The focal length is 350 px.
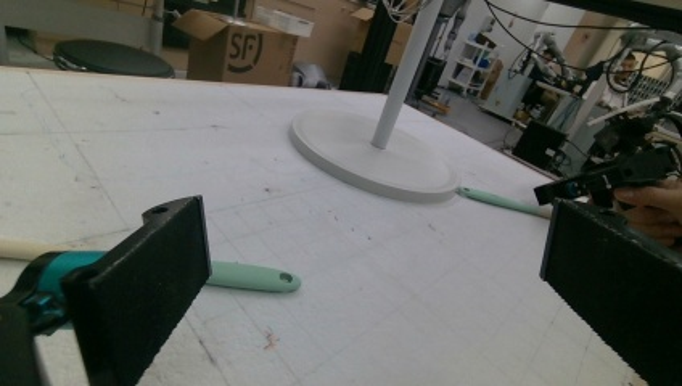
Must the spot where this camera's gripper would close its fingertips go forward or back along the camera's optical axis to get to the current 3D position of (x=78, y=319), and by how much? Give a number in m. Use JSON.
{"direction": "back", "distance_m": 0.059}

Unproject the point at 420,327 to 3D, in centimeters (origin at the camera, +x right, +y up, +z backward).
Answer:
(4.7, -7.9, -20.4)

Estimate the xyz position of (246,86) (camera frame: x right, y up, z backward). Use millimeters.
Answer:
(-136, 154, -505)

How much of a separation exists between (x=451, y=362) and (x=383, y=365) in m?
0.041

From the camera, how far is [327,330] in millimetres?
181

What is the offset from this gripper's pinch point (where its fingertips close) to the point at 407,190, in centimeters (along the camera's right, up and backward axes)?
(5.4, 0.9, -22.2)

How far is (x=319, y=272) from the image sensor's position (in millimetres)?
218

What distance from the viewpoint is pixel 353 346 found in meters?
0.178

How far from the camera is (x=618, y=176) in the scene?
376mm

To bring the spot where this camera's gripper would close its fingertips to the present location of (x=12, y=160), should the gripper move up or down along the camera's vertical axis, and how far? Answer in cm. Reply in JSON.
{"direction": "up", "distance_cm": 2.8}

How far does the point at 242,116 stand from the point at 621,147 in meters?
0.440

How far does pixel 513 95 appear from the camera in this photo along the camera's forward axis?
4.158 metres

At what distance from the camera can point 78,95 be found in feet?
1.045

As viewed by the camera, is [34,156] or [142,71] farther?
[142,71]

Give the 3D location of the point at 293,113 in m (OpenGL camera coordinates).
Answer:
(-0.063, 0.105, -0.464)

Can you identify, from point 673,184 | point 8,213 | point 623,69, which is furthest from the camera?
point 623,69

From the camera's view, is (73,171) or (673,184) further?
(673,184)

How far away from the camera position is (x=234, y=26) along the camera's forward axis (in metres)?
1.601

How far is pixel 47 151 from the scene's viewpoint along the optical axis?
23.6 cm

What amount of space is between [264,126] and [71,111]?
0.175m

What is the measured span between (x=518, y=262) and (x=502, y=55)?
4.569 meters

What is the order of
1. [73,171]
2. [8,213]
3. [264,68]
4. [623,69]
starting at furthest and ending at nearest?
[623,69] → [264,68] → [73,171] → [8,213]

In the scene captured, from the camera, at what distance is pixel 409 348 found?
18.8 centimetres

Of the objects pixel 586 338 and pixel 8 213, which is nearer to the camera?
pixel 8 213

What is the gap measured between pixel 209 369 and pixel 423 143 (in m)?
0.402

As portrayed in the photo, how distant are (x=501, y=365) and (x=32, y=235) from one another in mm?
260

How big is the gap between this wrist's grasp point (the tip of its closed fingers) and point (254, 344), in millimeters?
94
